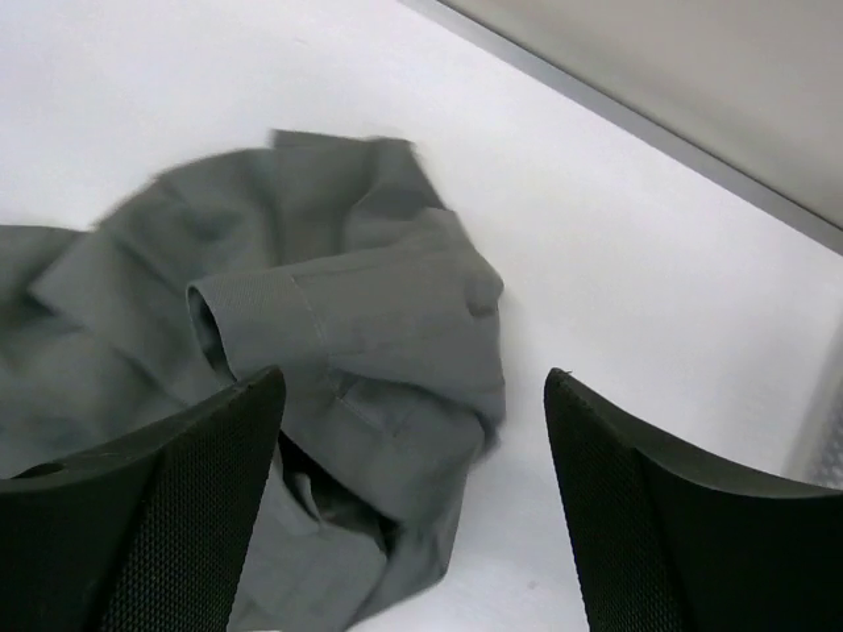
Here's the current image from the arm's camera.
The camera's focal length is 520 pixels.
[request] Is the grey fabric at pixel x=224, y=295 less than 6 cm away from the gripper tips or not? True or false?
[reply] false
